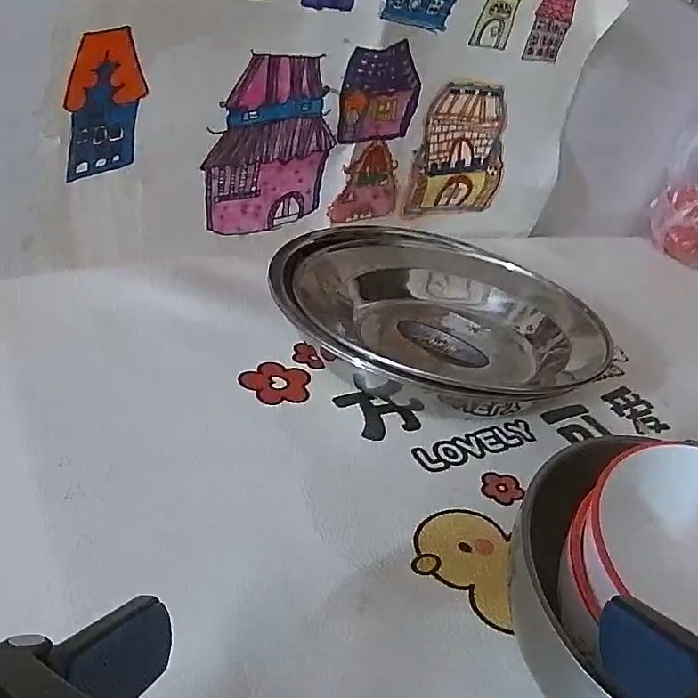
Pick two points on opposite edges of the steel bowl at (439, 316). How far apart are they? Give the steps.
Real span: about 16.2 cm
Edge pixels: (270, 280), (610, 363)
Apparent span = sqrt((610 - 270)^2 + (363 - 280)^2) = 350 px
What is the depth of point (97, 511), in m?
0.21
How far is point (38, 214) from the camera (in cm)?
29.8
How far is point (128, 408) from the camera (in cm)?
25.7
